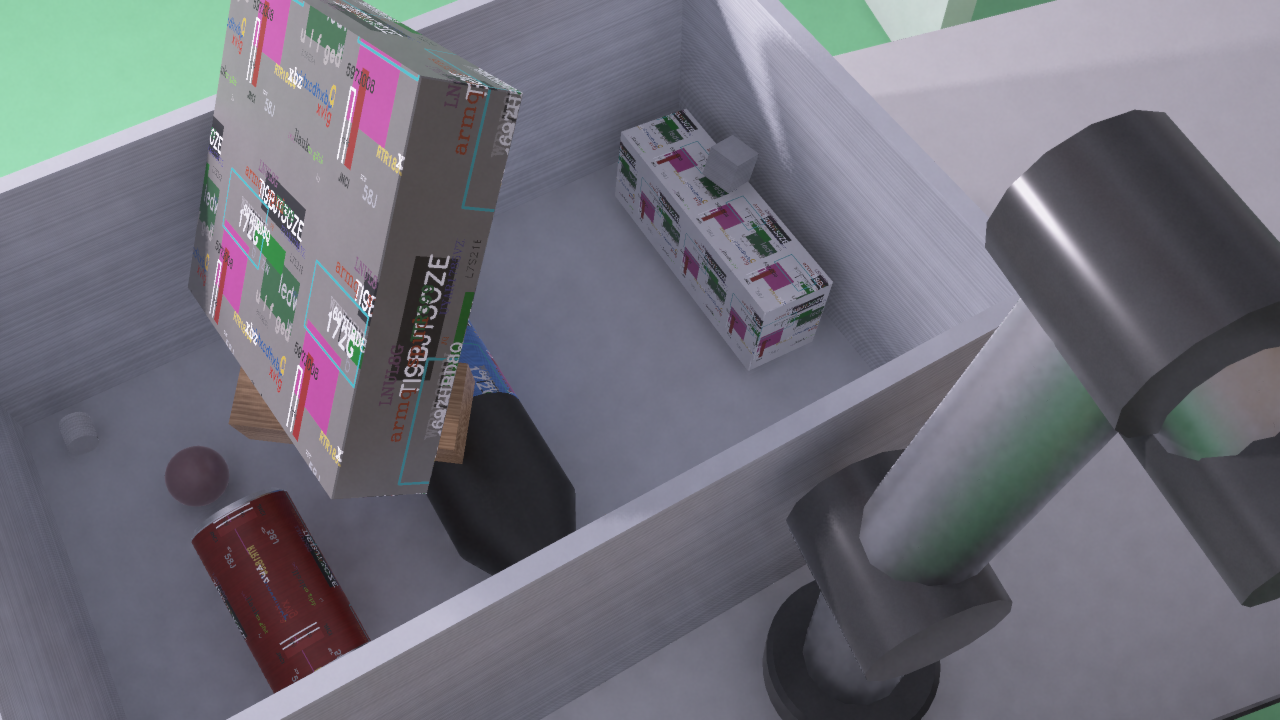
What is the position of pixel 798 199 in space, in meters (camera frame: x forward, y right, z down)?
(0.889, 0.119, -0.121)

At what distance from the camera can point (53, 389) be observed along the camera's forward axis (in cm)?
86.8

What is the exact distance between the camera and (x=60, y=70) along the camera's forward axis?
235.8 centimetres

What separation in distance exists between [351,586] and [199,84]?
180.7 centimetres

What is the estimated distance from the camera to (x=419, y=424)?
600 millimetres

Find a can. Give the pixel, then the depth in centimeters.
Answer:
(278, 587), 72.7 centimeters

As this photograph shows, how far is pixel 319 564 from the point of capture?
0.75m

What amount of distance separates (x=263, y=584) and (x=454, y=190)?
314 millimetres

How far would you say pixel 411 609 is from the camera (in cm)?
80.4

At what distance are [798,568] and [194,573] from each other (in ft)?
1.37

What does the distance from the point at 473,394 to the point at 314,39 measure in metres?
0.27

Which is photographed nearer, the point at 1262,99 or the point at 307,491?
the point at 307,491

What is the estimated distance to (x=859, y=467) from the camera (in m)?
0.61

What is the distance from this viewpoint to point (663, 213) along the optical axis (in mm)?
923

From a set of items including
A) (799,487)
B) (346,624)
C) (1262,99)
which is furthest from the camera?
(1262,99)

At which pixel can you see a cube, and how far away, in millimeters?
(730, 163), 883 millimeters

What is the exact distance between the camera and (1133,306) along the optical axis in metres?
0.41

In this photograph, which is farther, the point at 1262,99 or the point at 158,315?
the point at 1262,99

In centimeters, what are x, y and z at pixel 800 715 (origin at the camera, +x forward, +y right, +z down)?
(73.5, 10.0, 22.1)
